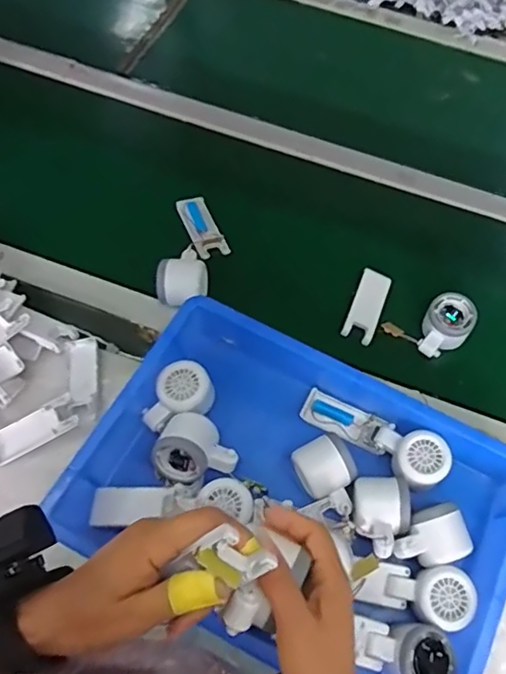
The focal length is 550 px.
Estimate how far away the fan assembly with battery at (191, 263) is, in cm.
73.0
